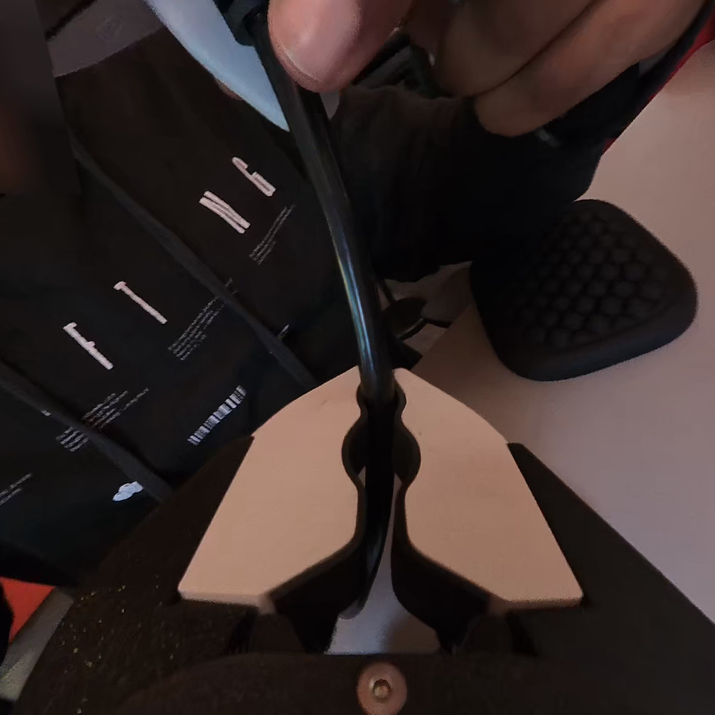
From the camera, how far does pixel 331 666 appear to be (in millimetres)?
48

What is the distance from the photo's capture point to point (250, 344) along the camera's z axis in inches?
11.92

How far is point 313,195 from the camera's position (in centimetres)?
35.2

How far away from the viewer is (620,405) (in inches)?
9.04

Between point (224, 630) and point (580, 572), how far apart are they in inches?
2.17

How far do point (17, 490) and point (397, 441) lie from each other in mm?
261

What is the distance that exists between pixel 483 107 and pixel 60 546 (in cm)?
31.9

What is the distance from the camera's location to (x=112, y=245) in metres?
0.274

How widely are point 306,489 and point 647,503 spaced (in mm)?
190

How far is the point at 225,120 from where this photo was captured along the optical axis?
32.5cm

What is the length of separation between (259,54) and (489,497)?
0.326 feet

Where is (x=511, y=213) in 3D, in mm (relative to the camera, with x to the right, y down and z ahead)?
(127, -114, 349)

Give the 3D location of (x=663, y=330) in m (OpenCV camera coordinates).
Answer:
(0.181, -0.014, 0.237)

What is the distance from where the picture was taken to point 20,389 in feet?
0.814

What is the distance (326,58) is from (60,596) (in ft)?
6.928

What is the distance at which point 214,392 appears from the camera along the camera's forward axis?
292 millimetres

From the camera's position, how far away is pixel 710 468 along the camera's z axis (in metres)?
0.184

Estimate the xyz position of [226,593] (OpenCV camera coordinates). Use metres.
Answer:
(-0.020, 0.037, 0.062)
